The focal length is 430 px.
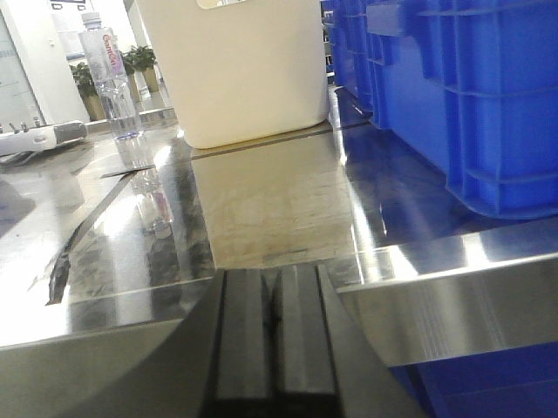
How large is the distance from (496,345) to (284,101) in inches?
17.08

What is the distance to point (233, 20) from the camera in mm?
552

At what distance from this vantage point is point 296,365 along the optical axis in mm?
75

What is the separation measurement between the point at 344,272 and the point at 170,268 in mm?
142

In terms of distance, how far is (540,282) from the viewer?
228 millimetres

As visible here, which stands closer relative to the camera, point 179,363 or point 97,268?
point 179,363

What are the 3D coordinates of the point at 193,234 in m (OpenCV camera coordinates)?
(-0.068, 0.039, 0.375)

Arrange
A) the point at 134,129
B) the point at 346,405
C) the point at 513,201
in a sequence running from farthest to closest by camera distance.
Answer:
the point at 134,129
the point at 513,201
the point at 346,405

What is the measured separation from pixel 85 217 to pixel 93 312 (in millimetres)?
236

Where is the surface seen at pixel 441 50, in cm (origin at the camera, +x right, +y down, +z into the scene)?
(11.9, -9.8, 30.3)

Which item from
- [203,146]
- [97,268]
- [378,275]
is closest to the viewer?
[378,275]

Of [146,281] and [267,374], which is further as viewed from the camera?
[146,281]

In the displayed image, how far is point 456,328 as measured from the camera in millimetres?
236

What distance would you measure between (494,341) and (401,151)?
262mm

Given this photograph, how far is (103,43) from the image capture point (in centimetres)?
74.8

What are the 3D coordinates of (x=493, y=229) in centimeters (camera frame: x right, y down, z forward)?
(13.4, 2.3, 26.1)

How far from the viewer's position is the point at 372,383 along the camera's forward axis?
0.070 meters

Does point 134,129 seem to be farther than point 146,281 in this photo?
Yes

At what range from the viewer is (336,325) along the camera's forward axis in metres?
0.086

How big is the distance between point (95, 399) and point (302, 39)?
56.0 cm

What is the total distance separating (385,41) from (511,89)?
0.670ft

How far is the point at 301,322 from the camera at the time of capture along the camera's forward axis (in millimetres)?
86

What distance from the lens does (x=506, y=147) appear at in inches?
10.57
